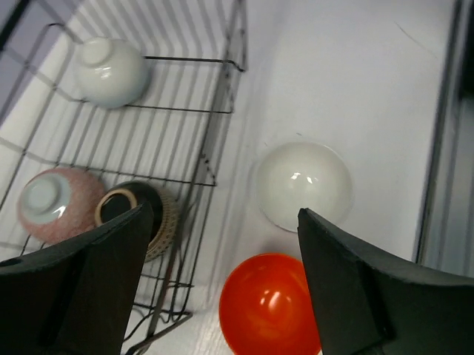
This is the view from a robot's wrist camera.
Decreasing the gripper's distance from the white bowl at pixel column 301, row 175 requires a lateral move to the right.
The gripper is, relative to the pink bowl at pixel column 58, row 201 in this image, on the right.
